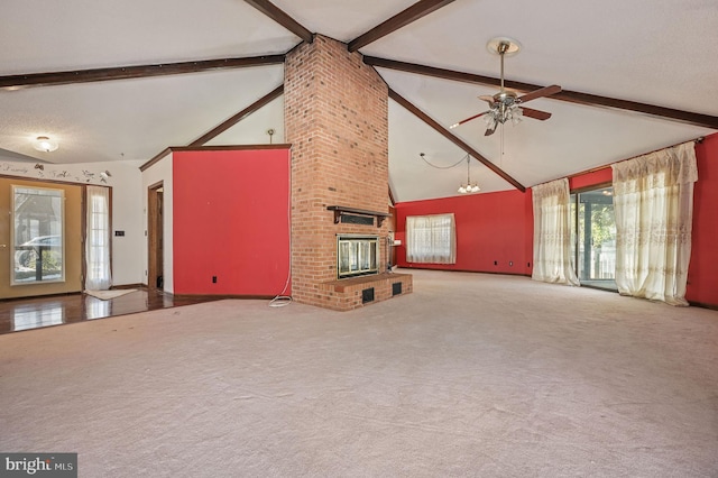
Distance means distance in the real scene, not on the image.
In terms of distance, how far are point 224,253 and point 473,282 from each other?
515cm

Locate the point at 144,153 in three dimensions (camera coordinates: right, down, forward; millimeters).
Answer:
(-4041, -1614, 6086)

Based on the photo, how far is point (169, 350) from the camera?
8.36 ft

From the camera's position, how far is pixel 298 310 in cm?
404

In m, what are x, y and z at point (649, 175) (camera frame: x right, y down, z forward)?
(4.47, -0.98, 4.98)

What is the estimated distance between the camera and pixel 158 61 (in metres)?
3.87

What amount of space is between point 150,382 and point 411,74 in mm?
4904

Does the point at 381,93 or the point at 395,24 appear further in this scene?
the point at 381,93

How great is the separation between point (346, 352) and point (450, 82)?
410 centimetres

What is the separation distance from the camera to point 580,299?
16.5 ft

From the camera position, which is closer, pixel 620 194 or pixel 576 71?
pixel 576 71

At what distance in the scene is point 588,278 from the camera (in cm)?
692

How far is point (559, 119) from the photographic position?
498 centimetres

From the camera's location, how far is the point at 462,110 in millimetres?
5543

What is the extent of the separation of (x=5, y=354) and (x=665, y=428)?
14.0ft

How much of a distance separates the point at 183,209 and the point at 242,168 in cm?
117

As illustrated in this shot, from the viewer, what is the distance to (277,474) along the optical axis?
121 centimetres

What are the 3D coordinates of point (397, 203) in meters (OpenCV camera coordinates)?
(1.35, -1.23, 11.30)

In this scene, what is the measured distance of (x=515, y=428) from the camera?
151cm

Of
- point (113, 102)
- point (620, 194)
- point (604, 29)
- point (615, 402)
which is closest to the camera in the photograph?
point (615, 402)

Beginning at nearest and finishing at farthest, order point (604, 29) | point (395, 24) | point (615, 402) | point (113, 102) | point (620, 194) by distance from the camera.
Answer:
point (615, 402) < point (604, 29) < point (395, 24) < point (113, 102) < point (620, 194)

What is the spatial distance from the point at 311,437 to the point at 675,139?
241 inches

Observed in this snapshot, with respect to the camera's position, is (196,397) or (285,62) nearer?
(196,397)
